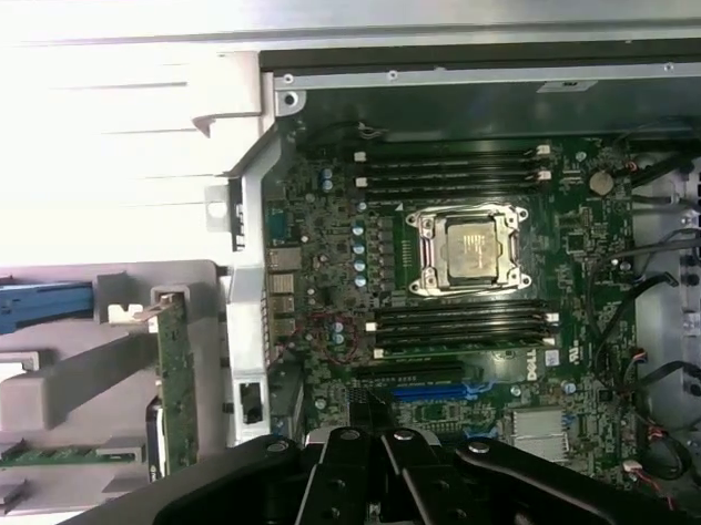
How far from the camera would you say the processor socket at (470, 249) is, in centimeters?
It's roughly 36 centimeters from the lens.
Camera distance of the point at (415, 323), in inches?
About 14 inches from the camera.
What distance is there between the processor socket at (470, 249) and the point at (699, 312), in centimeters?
Estimated: 22 centimeters.
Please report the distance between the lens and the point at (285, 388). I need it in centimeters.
The camera is 29 centimeters from the point at (285, 388).
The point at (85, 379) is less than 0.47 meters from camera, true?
Yep.
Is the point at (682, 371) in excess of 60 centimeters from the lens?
Nope.
